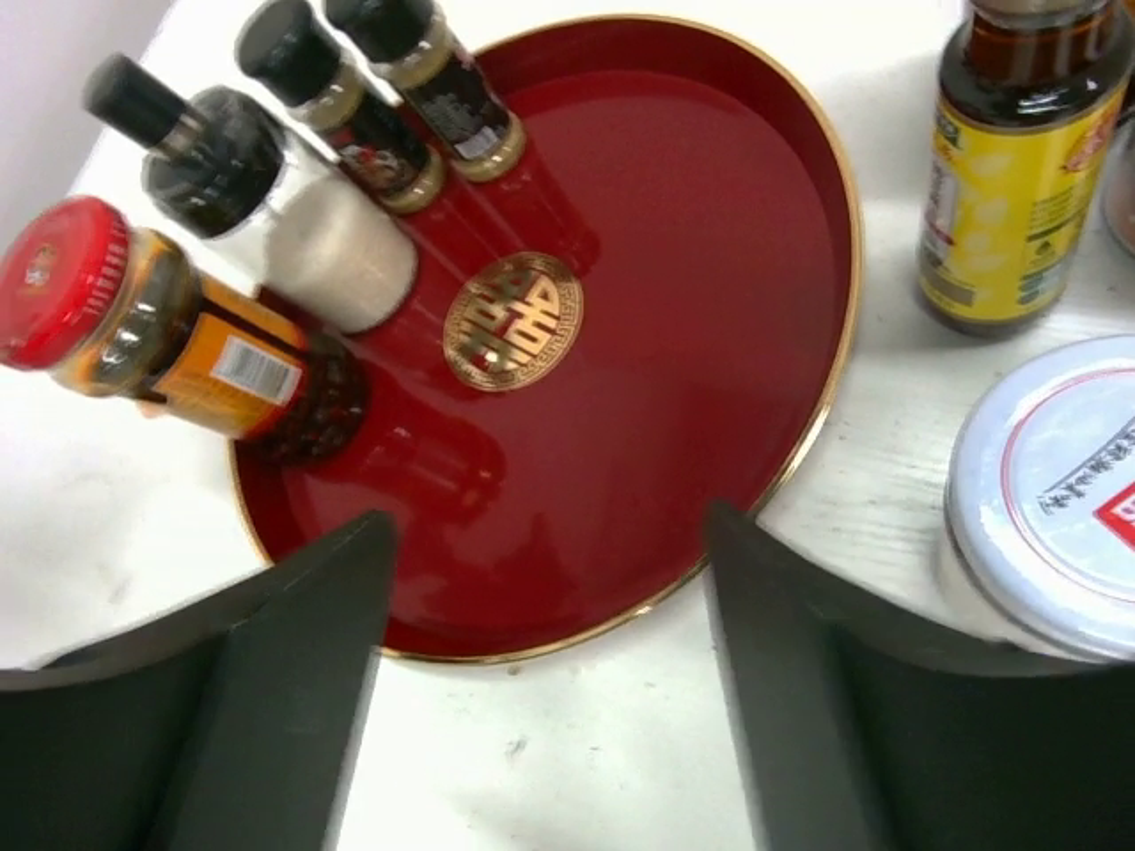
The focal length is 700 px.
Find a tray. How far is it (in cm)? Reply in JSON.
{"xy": [710, 355], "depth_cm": 27.0}
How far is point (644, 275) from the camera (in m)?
0.296
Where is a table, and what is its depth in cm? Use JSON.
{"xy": [586, 747], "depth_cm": 24.5}
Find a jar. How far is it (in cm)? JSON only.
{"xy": [197, 355], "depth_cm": 26.0}
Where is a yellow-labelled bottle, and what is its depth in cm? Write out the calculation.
Pixel: (1002, 197)
Edges: (932, 155), (1100, 173)
Apparent span = √((1100 − 932)² + (173 − 155)²) = 169 px
Actual span ≈ 4.0 cm
Distance from the camera = focal length × actual span ÷ apparent span = 700 × 4.0 ÷ 169 = 16.6 cm
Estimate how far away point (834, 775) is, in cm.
7.4
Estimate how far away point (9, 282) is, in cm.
24.1
